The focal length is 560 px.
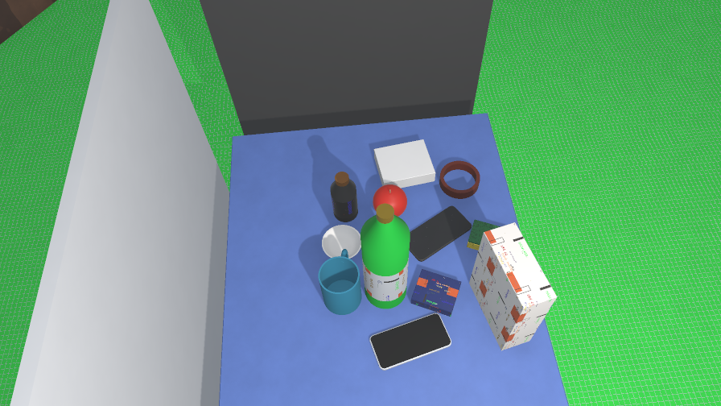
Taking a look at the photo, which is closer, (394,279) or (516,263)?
(516,263)

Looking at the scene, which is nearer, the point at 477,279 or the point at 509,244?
the point at 509,244

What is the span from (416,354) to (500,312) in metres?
0.187

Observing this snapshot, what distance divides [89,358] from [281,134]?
2.653 feet

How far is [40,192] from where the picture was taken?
6.950ft

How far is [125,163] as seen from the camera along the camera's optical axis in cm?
91.0

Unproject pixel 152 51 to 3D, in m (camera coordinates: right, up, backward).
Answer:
(-0.403, 0.293, -1.091)

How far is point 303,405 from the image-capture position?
106.7 centimetres

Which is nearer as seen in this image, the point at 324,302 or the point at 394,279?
the point at 394,279

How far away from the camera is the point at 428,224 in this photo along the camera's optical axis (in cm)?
126.2

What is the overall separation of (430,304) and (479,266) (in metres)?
0.134

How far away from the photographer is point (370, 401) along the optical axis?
3.497 ft

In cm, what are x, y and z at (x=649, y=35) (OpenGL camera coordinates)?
(125.8, 72.9, -244.7)

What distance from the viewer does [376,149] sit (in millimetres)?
1350

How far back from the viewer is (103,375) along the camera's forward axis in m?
0.766

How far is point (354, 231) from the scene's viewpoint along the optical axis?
1.253 m

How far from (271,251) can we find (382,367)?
0.357m
